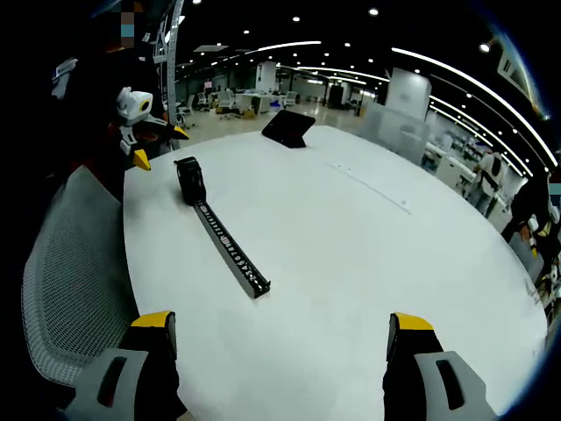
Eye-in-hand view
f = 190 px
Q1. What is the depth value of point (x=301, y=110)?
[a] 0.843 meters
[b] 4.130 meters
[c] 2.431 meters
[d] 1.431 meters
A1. [b]

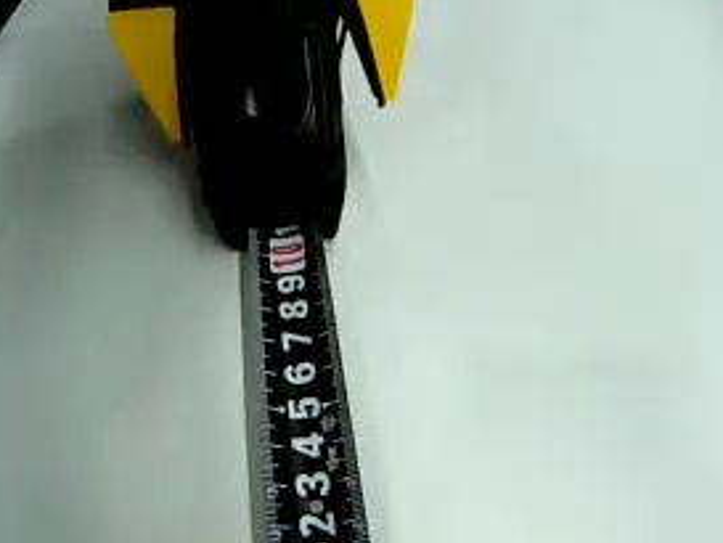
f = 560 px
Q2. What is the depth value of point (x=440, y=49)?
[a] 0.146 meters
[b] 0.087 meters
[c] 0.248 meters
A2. [c]

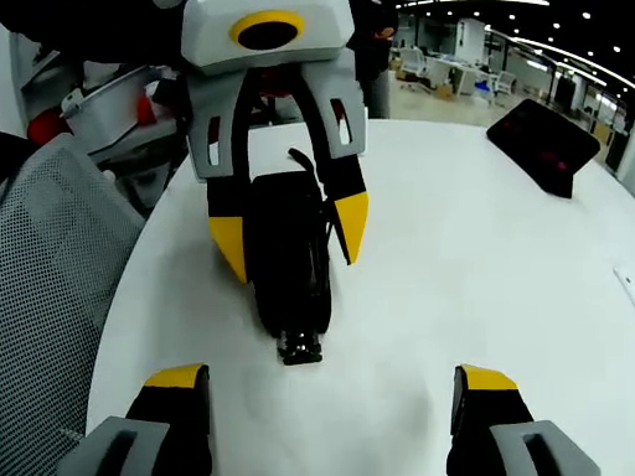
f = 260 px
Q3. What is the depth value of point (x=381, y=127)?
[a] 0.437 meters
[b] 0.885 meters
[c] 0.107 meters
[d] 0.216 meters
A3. [a]

